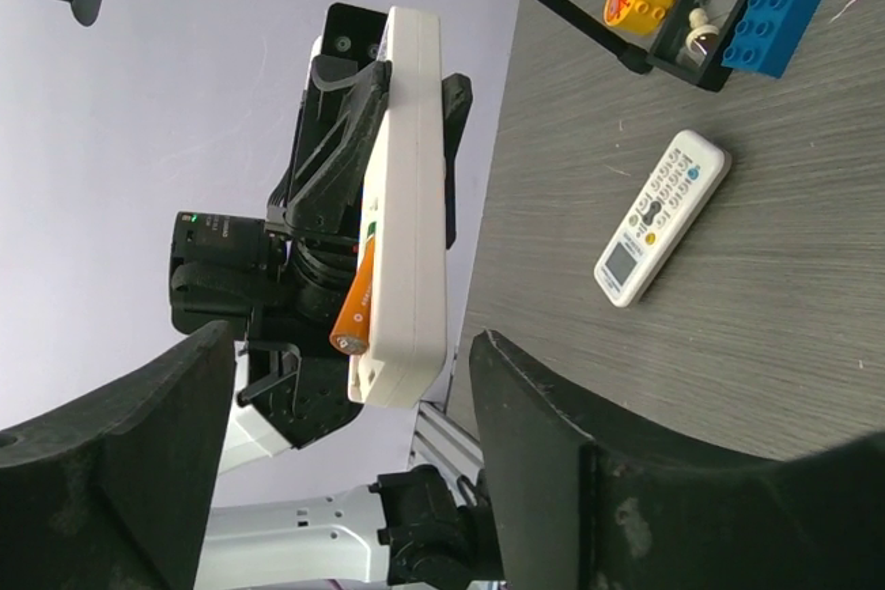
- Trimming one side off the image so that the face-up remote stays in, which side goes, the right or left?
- Left.
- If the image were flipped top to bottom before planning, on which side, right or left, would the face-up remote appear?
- Right.
